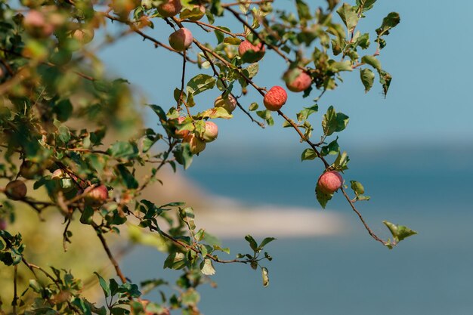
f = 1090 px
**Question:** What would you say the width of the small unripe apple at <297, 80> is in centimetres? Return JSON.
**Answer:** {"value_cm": 5}

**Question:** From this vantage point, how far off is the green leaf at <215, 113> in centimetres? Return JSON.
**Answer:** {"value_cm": 224}

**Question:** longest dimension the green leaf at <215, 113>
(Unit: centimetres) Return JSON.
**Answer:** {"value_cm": 7}

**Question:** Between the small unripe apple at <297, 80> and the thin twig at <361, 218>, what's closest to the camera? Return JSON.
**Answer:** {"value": "small unripe apple"}

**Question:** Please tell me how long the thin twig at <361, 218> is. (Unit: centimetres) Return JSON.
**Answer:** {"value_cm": 15}

